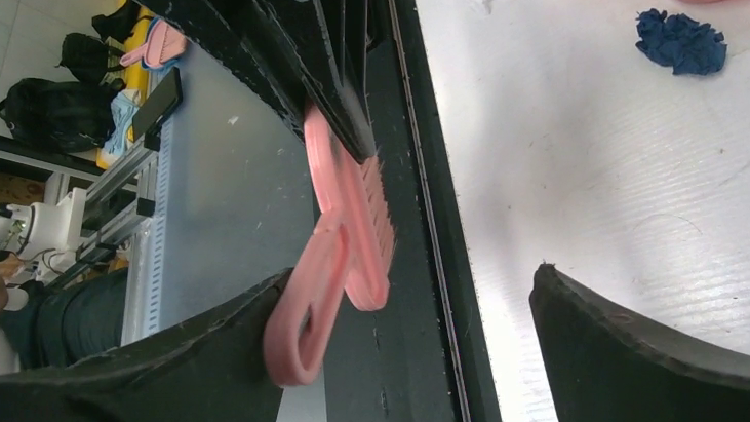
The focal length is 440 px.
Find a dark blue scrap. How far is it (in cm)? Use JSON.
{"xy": [680, 43], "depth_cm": 26.2}
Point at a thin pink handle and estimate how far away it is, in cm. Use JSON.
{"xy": [300, 323], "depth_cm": 12.6}
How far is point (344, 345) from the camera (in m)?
0.389
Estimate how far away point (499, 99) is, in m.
0.349
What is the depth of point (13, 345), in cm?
81.3
